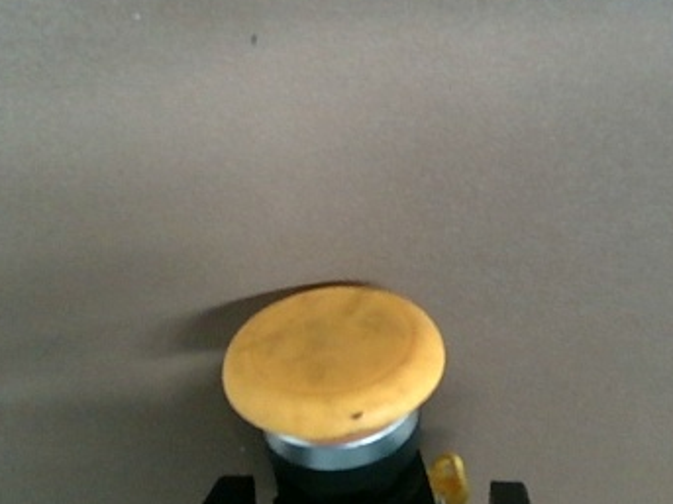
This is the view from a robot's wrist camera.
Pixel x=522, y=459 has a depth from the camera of 17.5 centimeters.
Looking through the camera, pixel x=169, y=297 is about 14.6 centimeters away.
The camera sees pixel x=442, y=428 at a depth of 16.8 centimeters.
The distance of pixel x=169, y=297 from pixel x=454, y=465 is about 7.1 centimeters.
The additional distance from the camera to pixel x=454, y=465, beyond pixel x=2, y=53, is 4.0 centimeters.
